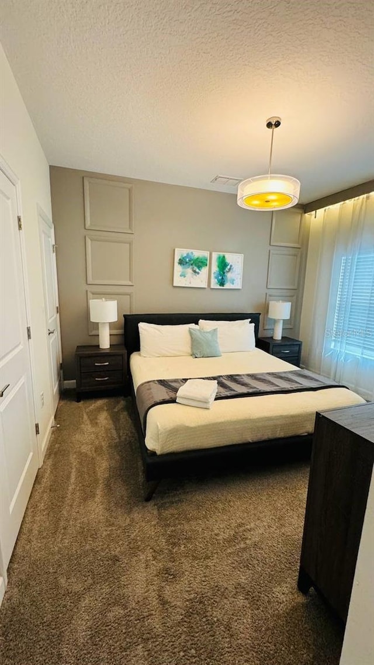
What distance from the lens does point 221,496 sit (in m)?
1.89

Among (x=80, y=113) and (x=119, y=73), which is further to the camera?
(x=80, y=113)

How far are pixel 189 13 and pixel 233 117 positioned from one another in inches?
36.1

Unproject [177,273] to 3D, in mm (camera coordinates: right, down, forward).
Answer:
(-133, -874, 3930)

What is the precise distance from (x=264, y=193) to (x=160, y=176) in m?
1.96

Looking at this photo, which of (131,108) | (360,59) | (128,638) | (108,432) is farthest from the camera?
(108,432)

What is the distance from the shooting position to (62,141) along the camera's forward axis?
2666 millimetres

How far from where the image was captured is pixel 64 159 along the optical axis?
3.06 m

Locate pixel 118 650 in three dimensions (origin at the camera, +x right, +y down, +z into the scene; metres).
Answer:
(-0.27, 1.28, 1.08)

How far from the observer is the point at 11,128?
5.57ft

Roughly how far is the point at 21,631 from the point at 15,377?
45.9 inches

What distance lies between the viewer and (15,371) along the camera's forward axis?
164cm

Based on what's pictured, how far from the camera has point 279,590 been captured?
1.31 m

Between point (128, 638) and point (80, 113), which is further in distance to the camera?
point (80, 113)

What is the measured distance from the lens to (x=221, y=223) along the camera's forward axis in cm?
405

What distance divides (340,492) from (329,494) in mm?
65

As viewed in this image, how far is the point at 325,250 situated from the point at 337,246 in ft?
0.79

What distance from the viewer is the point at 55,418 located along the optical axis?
290 centimetres

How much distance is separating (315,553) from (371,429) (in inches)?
25.5

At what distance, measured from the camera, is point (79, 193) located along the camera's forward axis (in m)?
3.38

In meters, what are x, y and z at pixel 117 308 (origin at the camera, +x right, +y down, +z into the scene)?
(-0.94, -0.32, 3.61)

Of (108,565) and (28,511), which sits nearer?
(108,565)

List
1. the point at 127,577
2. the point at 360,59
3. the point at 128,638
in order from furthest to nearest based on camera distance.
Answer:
the point at 360,59 → the point at 127,577 → the point at 128,638
